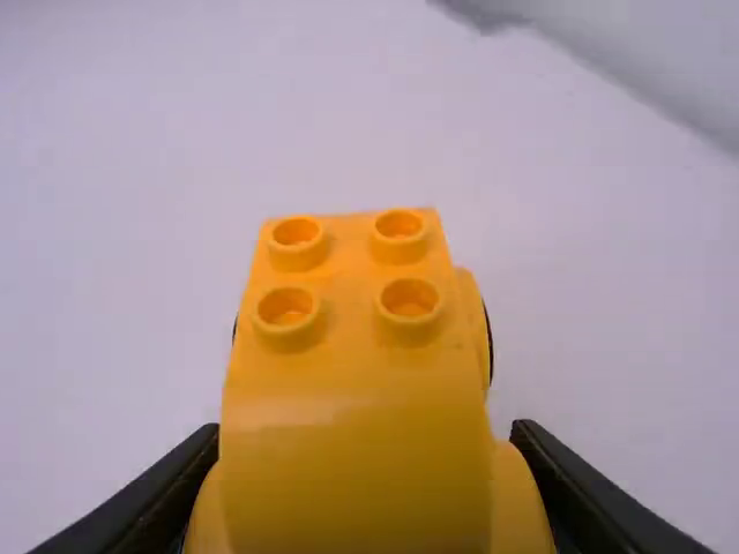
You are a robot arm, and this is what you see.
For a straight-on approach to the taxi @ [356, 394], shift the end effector 2 millimeters to the left and 35 millimeters up.
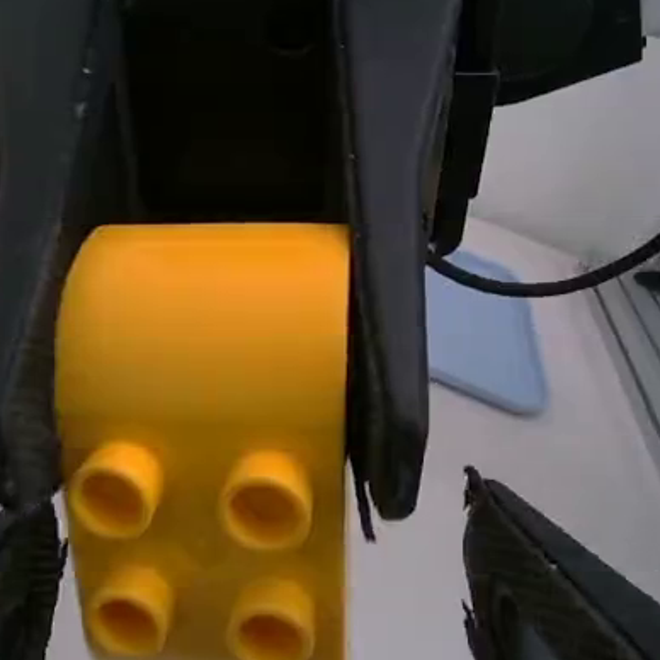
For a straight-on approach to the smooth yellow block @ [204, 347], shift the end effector 6 millimeters to the left and 37 millimeters up.
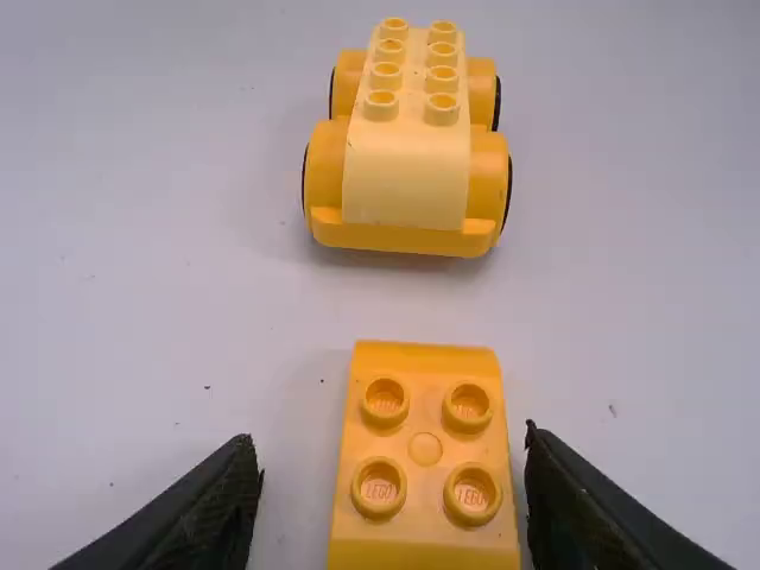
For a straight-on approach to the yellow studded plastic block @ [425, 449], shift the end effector 6 millimeters to the right and 9 millimeters up.
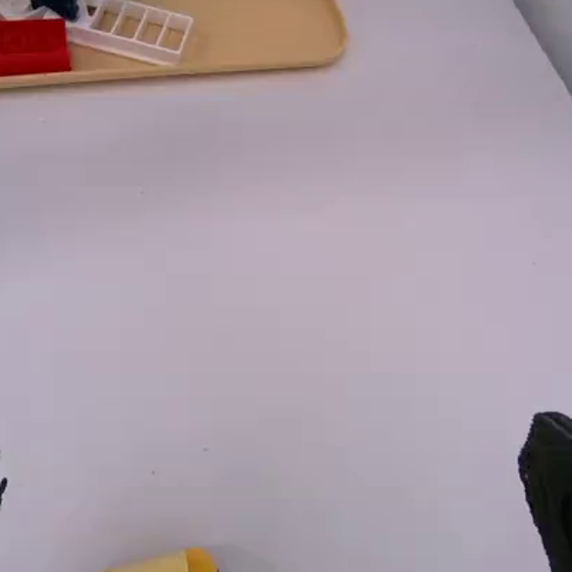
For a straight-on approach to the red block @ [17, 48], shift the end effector 154 millimeters to the left and 31 millimeters up.
